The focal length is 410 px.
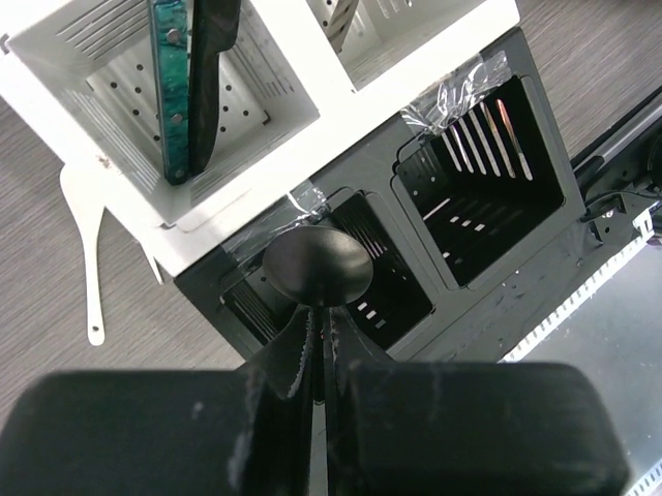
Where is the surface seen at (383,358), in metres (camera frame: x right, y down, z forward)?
(0.011, 0.023, 0.088)

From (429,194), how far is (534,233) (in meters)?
0.106

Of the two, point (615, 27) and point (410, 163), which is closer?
point (410, 163)

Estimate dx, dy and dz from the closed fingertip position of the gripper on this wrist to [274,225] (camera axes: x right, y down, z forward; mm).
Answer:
(-20, -28, 17)

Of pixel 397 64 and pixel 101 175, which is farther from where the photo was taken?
pixel 397 64

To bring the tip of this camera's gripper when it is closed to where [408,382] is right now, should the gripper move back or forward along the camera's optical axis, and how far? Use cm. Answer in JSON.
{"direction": "back", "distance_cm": 11.6}

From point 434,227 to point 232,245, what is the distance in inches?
6.14

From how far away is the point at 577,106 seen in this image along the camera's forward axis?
364 millimetres

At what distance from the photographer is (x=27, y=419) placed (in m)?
0.031

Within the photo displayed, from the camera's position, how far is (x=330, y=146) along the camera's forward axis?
0.543ft

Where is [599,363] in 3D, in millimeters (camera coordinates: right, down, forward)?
(313, 132, 470)

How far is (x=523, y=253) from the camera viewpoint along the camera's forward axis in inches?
8.47

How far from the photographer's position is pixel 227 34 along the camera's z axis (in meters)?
0.155

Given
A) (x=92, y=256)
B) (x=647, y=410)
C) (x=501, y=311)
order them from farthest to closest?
(x=647, y=410) → (x=501, y=311) → (x=92, y=256)

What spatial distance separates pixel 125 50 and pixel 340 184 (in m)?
0.146

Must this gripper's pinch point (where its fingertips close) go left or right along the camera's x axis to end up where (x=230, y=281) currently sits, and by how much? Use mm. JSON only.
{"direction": "left", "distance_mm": 39}

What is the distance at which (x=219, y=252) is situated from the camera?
0.163 meters

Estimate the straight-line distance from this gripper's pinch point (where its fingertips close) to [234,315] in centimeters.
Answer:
4.6

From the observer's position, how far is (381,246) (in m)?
0.204

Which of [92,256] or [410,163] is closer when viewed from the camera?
[92,256]

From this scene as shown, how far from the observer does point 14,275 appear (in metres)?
0.252

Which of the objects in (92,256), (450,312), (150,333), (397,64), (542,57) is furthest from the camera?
(542,57)

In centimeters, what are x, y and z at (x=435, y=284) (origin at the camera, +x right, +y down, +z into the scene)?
(5.1, 1.7, 20.1)

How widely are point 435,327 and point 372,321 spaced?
0.035 meters

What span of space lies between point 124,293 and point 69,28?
0.595ft

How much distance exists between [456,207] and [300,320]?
193 mm

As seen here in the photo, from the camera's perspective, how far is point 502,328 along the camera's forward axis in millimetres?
400
